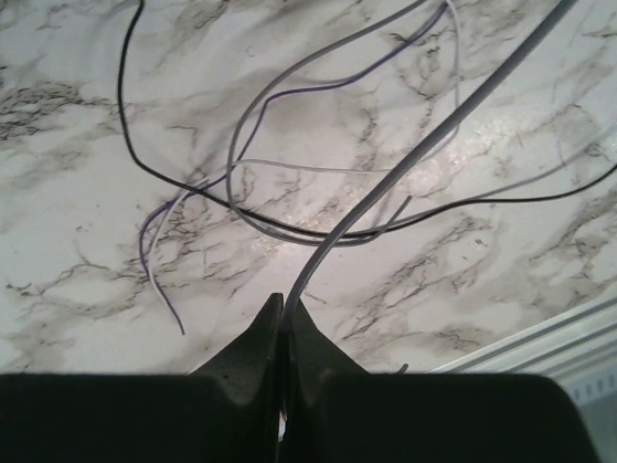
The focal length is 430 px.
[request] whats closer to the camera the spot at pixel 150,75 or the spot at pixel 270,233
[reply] The spot at pixel 150,75.
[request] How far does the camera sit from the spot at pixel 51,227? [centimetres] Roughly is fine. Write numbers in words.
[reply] Twenty-five centimetres.
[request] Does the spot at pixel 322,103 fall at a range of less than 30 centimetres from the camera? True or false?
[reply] True.
